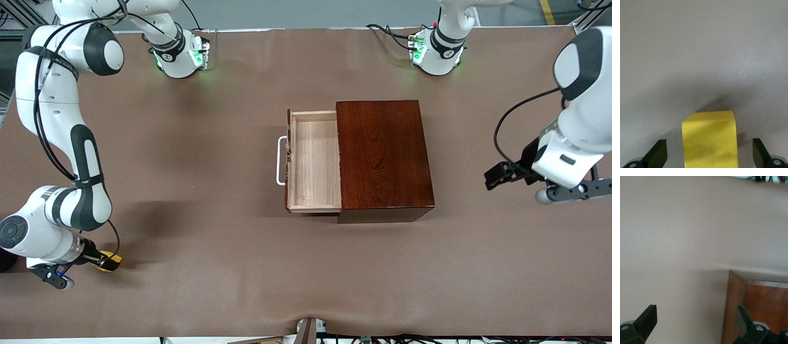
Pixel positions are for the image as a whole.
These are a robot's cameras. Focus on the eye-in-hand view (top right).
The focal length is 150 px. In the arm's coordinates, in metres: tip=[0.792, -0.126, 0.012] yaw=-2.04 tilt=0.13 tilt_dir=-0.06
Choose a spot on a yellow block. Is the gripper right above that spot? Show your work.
Yellow block: pixel (710, 142)
Where the gripper would land: (709, 141)
Gap right in the picture ≈ 0.003 m
Gap up in the picture ≈ 0.007 m
Picture right, in the arm's axes = (cos(yaw), sin(yaw)) = (cos(-2.04), sin(-2.04)) = (-0.452, -0.892)
Picture up, in the arm's axes = (-sin(yaw), cos(yaw)) = (0.892, -0.452)
Move = gap right · picture right + gap up · picture up = 0.003 · (-0.452, -0.892) + 0.007 · (0.892, -0.452) = (0.005, -0.006) m
Goal = tip + move = (0.792, -0.126) + (0.005, -0.006) = (0.797, -0.132) m
Distance to move = √(0.005² + (-0.006)²) = 0.008 m
Lined up (within 0.02 m)? 0.008 < 0.02, so yes
